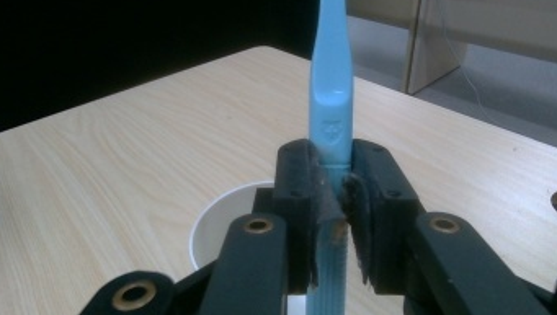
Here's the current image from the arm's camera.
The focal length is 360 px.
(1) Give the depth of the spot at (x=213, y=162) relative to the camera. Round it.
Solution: Maybe 37 centimetres.
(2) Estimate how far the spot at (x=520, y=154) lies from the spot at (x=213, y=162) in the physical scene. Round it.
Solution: 32 centimetres
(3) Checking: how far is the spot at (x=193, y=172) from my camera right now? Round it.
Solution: Looks like 36 centimetres.
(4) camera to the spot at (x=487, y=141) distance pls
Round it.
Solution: Somewhere near 37 centimetres.
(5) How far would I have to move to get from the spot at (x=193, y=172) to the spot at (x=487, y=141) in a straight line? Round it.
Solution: Somewhere around 31 centimetres.
